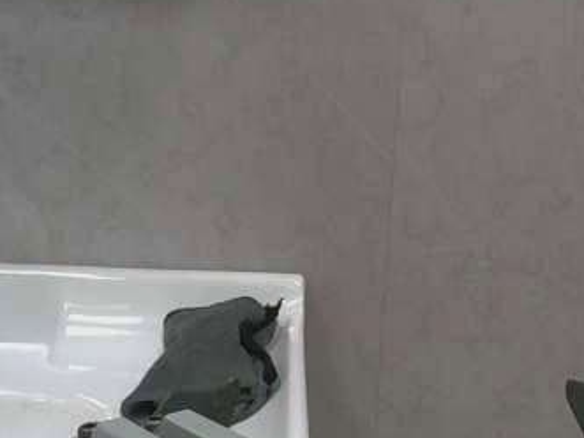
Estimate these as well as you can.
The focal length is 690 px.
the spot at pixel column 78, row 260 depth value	66.4 centimeters
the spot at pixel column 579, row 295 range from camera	67.0 centimeters
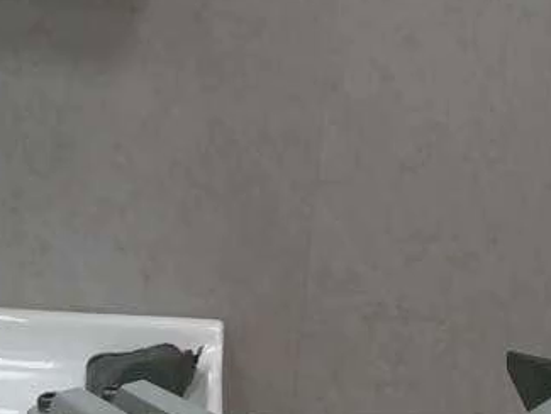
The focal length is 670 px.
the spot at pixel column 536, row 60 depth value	66.3 centimeters
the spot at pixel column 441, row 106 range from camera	66.3 centimeters
